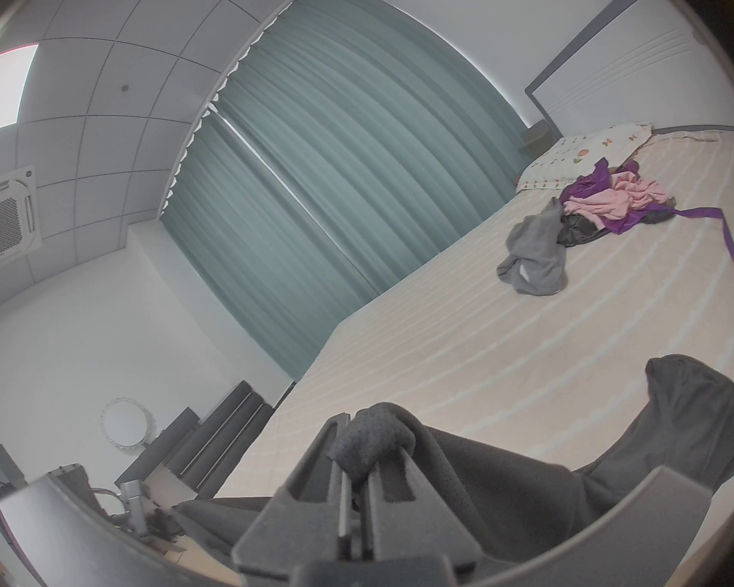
> For pixel (313, 185) and pixel (349, 304), which is farther from the camera?
[a] pixel (313, 185) [b] pixel (349, 304)
[b] pixel (349, 304)
> For pixel (147, 287) and pixel (298, 397), which is farther from the camera?
[a] pixel (147, 287) [b] pixel (298, 397)
[a] pixel (147, 287)
> For pixel (161, 225) and pixel (239, 122), which is farther from the camera?
[a] pixel (239, 122) [b] pixel (161, 225)
[b] pixel (161, 225)
> I want to know how far pixel (265, 398) is from the camera.
[a] 8.11 meters [b] 4.21 meters [c] 2.19 meters [d] 15.60 meters
[c] 2.19 meters
